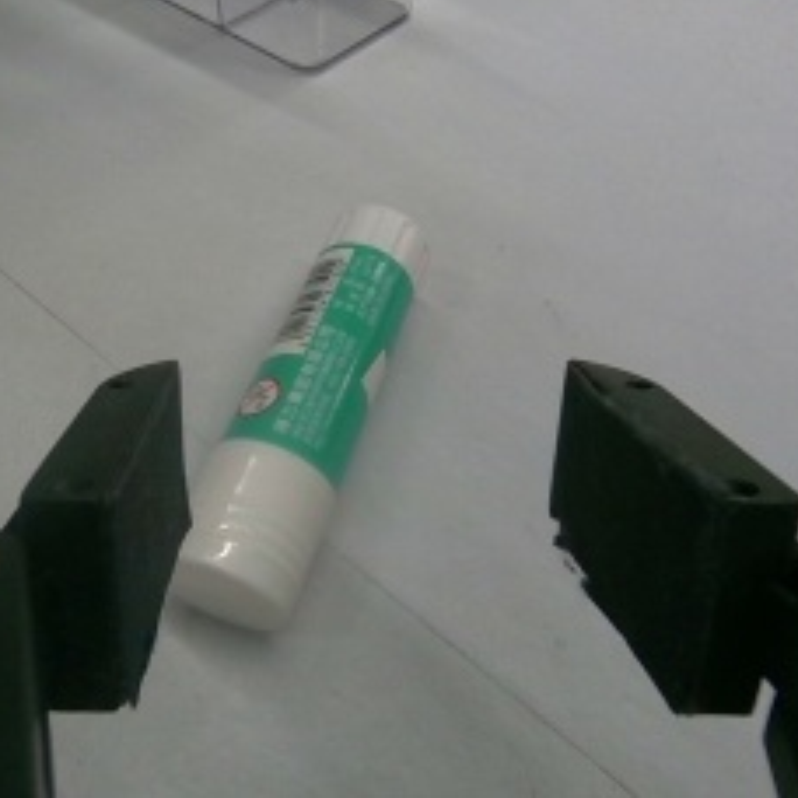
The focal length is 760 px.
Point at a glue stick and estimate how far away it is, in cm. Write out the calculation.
Pixel: (271, 474)
Edge pixels: (247, 390), (357, 434)
Span in pixels = sqrt((357 - 247)**2 + (434 - 390)**2) = 118 px
Real span ~ 2.3 cm
Distance = focal length * real span / span in pixels = 760 * 2.3 / 118 = 14.8 cm
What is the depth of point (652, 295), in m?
0.197
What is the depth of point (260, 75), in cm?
25.5
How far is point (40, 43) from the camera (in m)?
0.268
